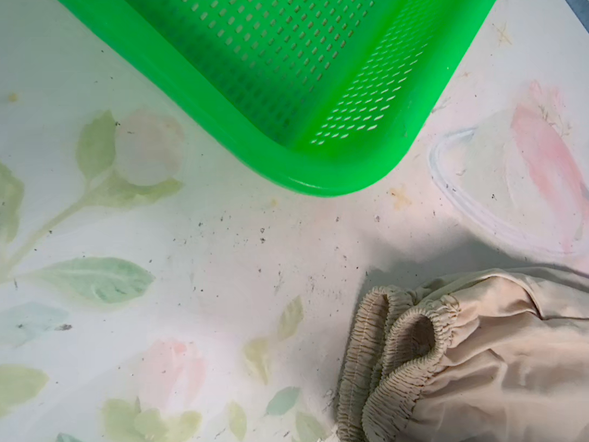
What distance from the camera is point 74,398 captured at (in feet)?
0.672

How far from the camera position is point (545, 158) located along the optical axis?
39.6cm

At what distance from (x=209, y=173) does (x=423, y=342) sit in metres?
0.192

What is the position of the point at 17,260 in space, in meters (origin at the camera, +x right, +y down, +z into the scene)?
(-0.143, 0.020, 0.204)

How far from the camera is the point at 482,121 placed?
360 mm

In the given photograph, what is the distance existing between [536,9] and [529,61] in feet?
0.204

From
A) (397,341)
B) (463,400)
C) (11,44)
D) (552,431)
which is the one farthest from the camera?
(552,431)

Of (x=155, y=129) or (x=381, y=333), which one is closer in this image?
(x=155, y=129)

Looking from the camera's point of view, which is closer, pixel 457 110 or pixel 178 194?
pixel 178 194

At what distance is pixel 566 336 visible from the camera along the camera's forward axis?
327mm

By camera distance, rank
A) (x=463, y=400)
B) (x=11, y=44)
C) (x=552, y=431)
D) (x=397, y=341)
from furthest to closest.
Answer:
(x=552, y=431) > (x=463, y=400) > (x=397, y=341) > (x=11, y=44)

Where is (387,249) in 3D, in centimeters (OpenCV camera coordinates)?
(7.8, 2.3, 29.6)

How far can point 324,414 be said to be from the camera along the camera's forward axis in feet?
0.847

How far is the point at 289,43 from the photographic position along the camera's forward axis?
0.281 meters

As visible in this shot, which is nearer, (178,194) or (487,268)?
(178,194)

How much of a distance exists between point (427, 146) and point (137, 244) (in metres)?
0.248

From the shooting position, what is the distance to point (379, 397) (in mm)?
253

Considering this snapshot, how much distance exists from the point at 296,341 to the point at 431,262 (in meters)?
0.140

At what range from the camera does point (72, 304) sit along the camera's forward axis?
0.211 m

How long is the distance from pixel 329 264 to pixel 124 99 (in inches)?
6.53

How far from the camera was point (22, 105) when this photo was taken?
8.46 inches

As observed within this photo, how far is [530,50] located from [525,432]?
37.6 centimetres

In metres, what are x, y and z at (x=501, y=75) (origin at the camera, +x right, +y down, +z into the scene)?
(0.219, -0.142, 0.380)
